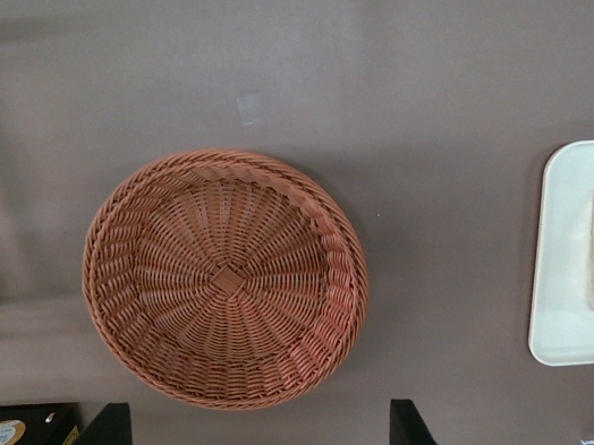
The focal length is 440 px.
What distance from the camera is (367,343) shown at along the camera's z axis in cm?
52.9

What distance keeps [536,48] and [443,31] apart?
0.093 m

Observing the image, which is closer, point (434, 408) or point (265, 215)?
point (265, 215)

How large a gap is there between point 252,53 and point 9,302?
41.2 centimetres

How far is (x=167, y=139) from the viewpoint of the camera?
18.46 inches

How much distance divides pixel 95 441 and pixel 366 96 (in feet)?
1.339

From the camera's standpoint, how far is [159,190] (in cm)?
45.1

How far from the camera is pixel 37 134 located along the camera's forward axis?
469 mm

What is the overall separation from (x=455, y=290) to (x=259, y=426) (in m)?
0.306

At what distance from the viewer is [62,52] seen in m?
0.448

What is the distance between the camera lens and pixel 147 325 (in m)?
0.507

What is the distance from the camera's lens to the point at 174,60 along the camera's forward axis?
44.9 cm

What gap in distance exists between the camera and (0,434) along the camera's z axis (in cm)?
50.1

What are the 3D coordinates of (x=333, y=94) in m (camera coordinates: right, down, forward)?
(0.037, -0.130, 0.455)

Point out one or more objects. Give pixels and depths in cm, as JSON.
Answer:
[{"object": "tray", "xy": [561, 251], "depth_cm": 49.0}, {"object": "basket", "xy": [225, 277], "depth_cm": 49.5}]

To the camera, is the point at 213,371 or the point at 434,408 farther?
the point at 434,408

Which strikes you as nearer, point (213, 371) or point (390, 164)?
point (390, 164)

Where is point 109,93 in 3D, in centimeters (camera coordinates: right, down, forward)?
(-19.4, -13.3, 45.8)
